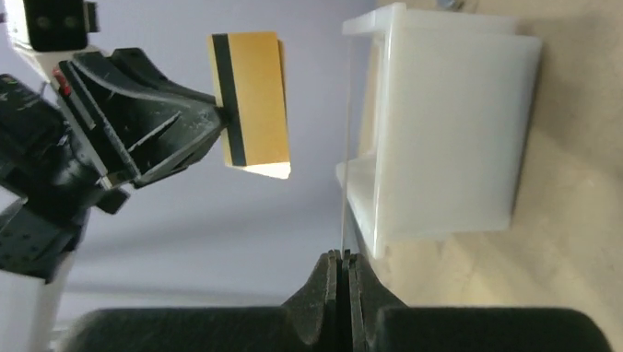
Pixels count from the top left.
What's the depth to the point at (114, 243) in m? 0.764 metres
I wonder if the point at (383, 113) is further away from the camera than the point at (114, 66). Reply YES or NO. NO
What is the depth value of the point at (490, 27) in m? 0.183 metres
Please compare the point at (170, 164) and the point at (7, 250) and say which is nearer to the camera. the point at (170, 164)
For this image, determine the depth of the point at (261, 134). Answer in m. 0.247 metres
